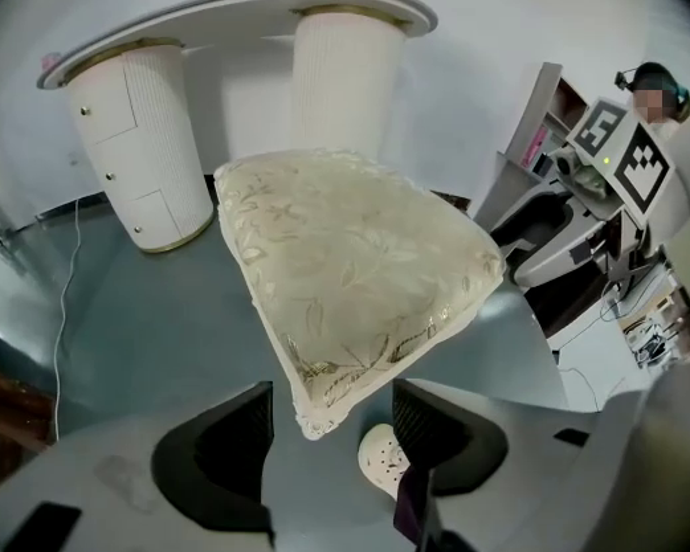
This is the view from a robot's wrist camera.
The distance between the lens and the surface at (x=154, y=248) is 59.2 cm.
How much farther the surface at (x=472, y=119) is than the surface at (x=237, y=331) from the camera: 28.2 cm.
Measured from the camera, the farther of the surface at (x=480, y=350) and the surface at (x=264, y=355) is the surface at (x=480, y=350).
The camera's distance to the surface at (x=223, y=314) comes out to 52.1 cm.
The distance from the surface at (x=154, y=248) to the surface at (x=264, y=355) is 63.6 cm.
